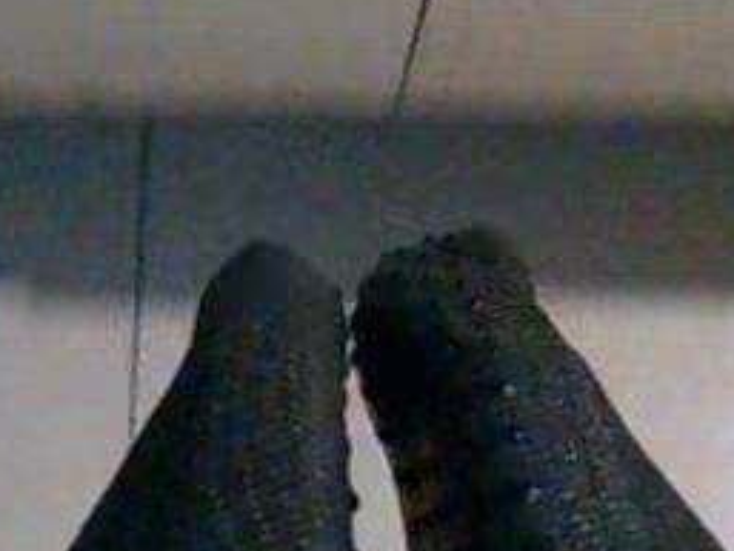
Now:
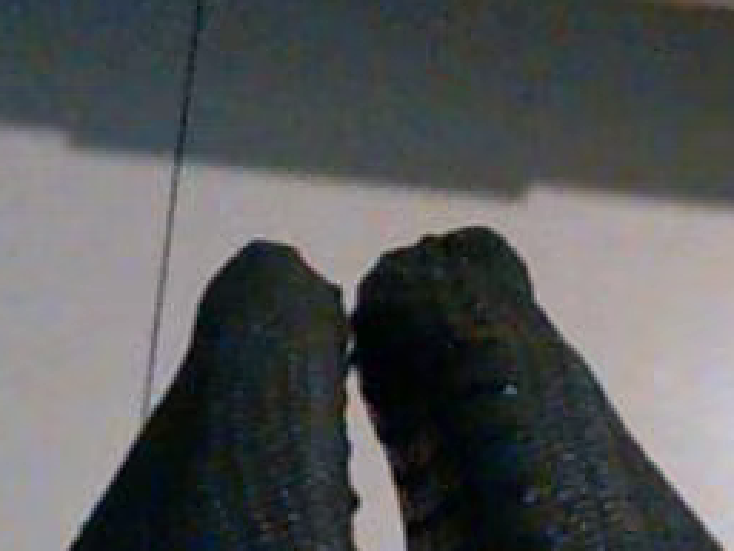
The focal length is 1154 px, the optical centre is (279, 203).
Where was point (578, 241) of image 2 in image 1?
hidden
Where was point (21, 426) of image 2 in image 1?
out of view
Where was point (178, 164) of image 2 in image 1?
[143, 309]
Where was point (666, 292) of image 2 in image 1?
[638, 388]
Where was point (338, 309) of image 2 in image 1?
on the gripper
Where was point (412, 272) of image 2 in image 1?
on the gripper
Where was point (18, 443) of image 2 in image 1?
out of view
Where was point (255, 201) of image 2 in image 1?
hidden
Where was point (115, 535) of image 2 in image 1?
on the gripper
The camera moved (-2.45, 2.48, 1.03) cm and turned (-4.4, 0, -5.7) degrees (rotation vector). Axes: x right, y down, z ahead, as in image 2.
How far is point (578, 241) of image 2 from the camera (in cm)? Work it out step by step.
In image 1: hidden, so can't triangulate
Estimated depth ≈ 67.4 cm
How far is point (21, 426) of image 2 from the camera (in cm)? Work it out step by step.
In image 1: out of view, so can't triangulate
Estimated depth ≈ 63.5 cm
